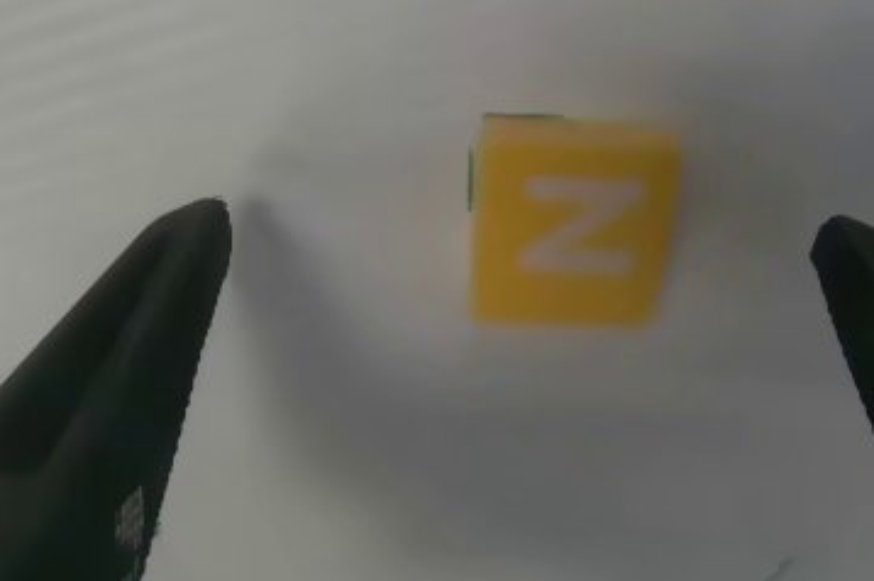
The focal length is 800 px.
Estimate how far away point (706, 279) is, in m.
0.14
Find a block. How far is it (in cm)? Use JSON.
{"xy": [577, 179], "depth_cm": 11.5}
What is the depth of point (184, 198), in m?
0.13
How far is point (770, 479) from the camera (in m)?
0.16
